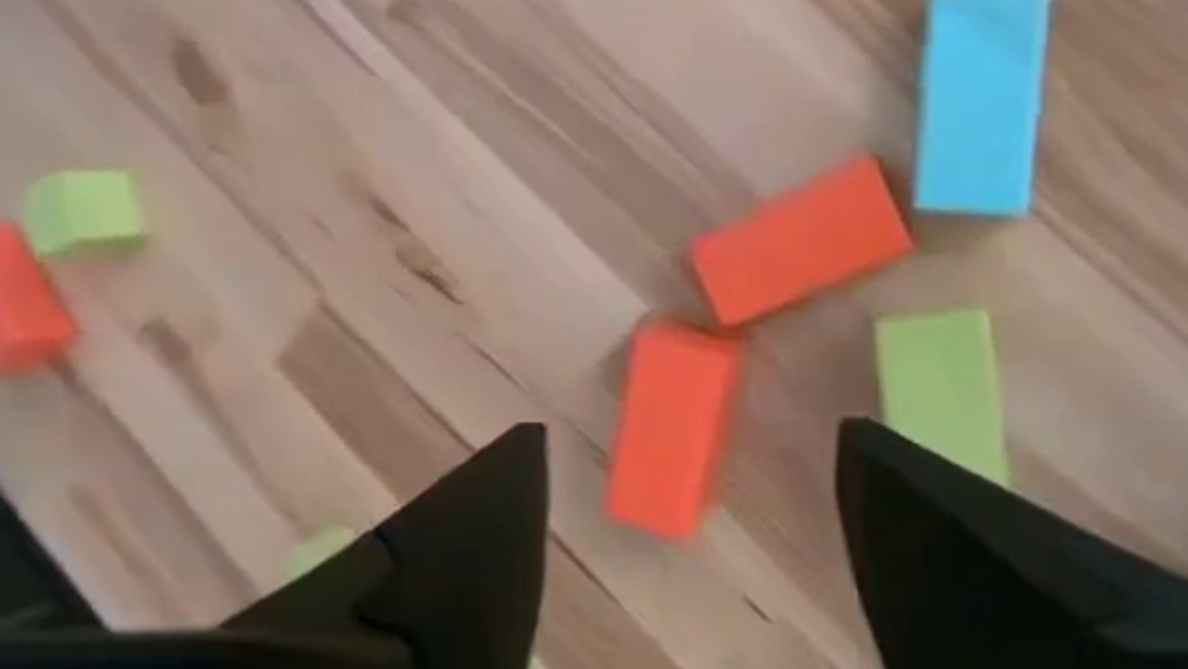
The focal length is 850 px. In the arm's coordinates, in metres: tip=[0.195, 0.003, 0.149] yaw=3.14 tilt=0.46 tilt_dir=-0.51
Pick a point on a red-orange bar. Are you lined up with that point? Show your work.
Red-orange bar: at (824, 232)
Going straight down, the gripper lands at: (877, 300)
Offset right in the picture ≈ -0.013 m
Offset up in the picture ≈ 0.022 m
Picture right, in the arm's axes = (cos(yaw), sin(yaw)) = (cos(3.14), sin(3.14)) = (-1.000, 0.002)
Picture up, in the arm's axes = (-sin(yaw), cos(yaw)) = (-0.002, -1.000)
Move = offset right × picture right + offset up × picture up = -0.013 × (-1.000, 0.002) + 0.022 × (-0.002, -1.000) = (0.013, -0.022) m
New position = tip + move = (0.195, 0.003) + (0.013, -0.022) = (0.208, -0.019) m
Length of the move = √(0.013² + (-0.022)²) = 0.026 m
Lined up (within 0.02 m)? 0.026 ≥ 0.02, so no
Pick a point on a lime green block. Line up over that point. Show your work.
Lime green block: at (940, 394)
Going straight down, the gripper lands at: (877, 300)
Offset right in the picture ≈ 0.021 m
Offset up in the picture ≈ -0.020 m
Picture right, in the arm's axes = (cos(yaw), sin(yaw)) = (cos(3.14), sin(3.14)) = (-1.000, 0.002)
Picture up, in the arm's axes = (-sin(yaw), cos(yaw)) = (-0.002, -1.000)
Move = offset right × picture right + offset up × picture up = 0.021 × (-1.000, 0.002) + (-0.020) × (-0.002, -1.000) = (-0.021, 0.020) m
New position = tip + move = (0.195, 0.003) + (-0.021, 0.020) = (0.174, 0.023) m
Length of the move = √((-0.021)² + 0.020²) = 0.029 m
Lined up before the move (within 0.02 m)? 0.029 ≥ 0.02, so no
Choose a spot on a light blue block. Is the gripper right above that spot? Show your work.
Light blue block: at (987, 27)
Going straight down, the gripper lands at: (877, 300)
Offset right in the picture ≈ 0.028 m
Offset up in the picture ≈ 0.076 m
Picture right, in the arm's axes = (cos(yaw), sin(yaw)) = (cos(3.14), sin(3.14)) = (-1.000, 0.002)
Picture up, in the arm's axes = (-sin(yaw), cos(yaw)) = (-0.002, -1.000)
Move = offset right × picture right + offset up × picture up = 0.028 × (-1.000, 0.002) + 0.076 × (-0.002, -1.000) = (-0.028, -0.076) m
New position = tip + move = (0.195, 0.003) + (-0.028, -0.076) = (0.167, -0.073) m
Length of the move = √((-0.028)² + (-0.076)²) = 0.081 m
Lined up (within 0.02 m)? 0.081 ≥ 0.02, so no
